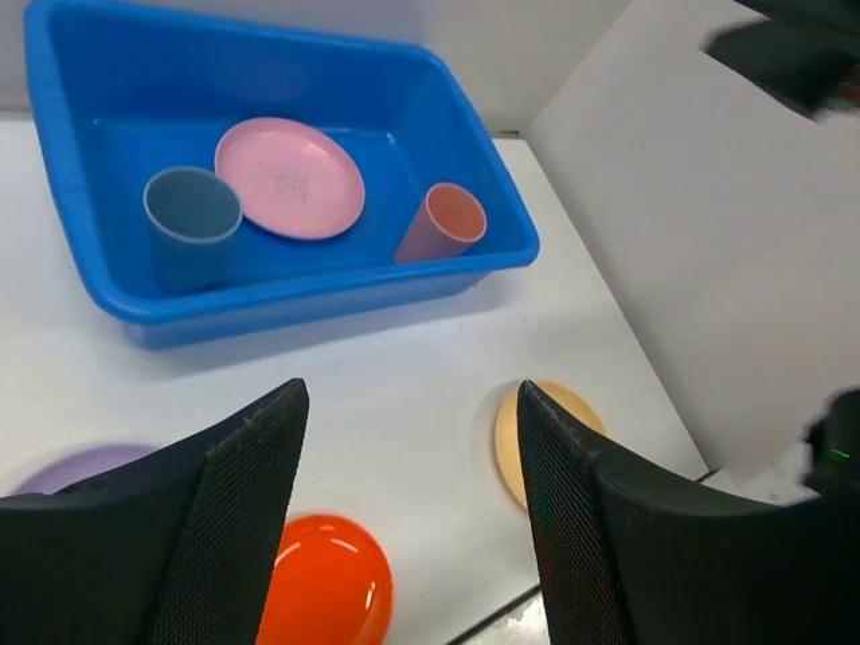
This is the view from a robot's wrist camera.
- Given the orange plate at <332, 587> and the pink plate at <297, 182>, return the one farther from the camera.
- The pink plate
- Determine the physical width of the pink plate at <297, 182>. Give it in cm.
- About 19.9 cm
- Camera-to-light-blue cup range? Give it in cm.
- About 53.9 cm
